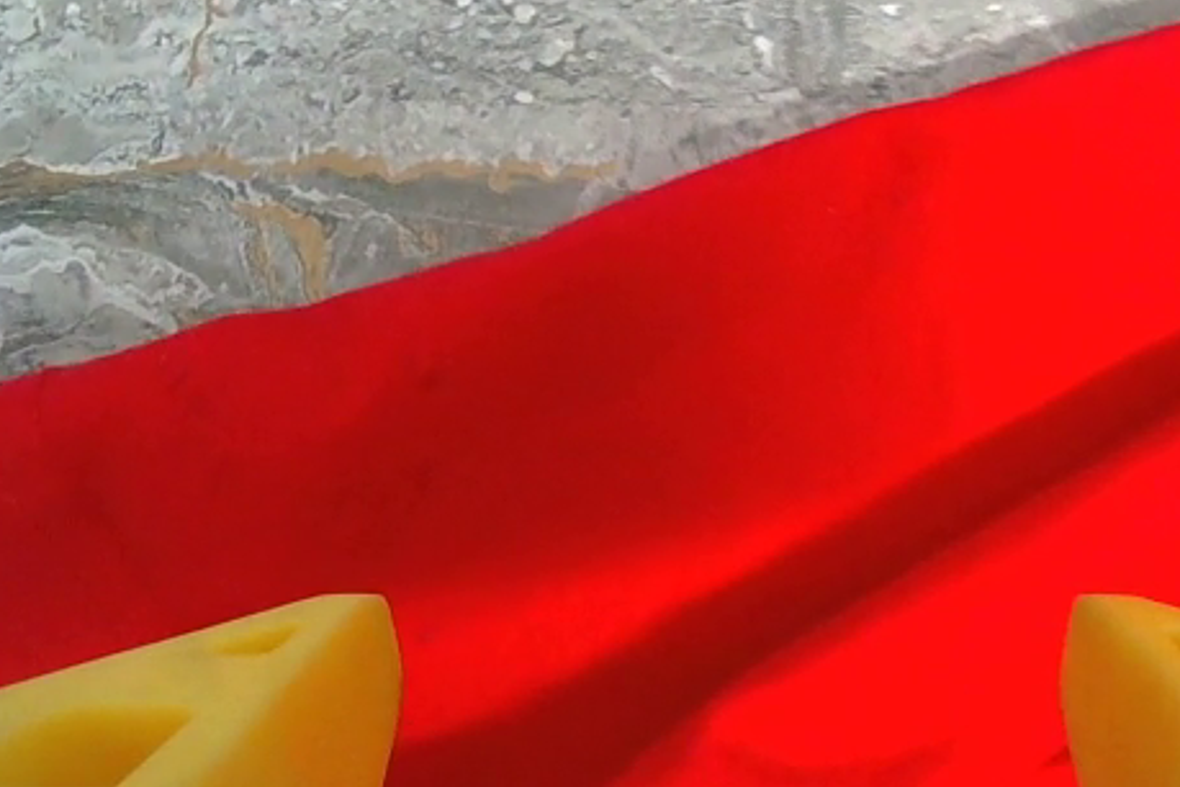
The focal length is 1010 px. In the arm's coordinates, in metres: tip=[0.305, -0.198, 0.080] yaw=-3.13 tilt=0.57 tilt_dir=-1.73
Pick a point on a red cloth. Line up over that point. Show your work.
Red cloth: at (733, 484)
Going straight down, the gripper lands at: (686, 550)
Error right in the image ≈ 0.007 m
Error up in the image ≈ 0.010 m
Image right, in the arm's axes = (cos(yaw), sin(yaw)) = (cos(-3.13), sin(-3.13)) = (-1.000, -0.012)
Image up, in the arm's axes = (-sin(yaw), cos(yaw)) = (0.012, -1.000)
Move = error right · image right + error up · image up = 0.007 · (-1.000, -0.012) + 0.010 · (0.012, -1.000) = (-0.007, -0.010) m
Target = tip + move = (0.305, -0.198) + (-0.007, -0.010) = (0.298, -0.208) m
Length of the move = √((-0.007)² + (-0.010)²) = 0.012 m
Lined up already (within 0.02 m)? 0.012 < 0.02, so yes
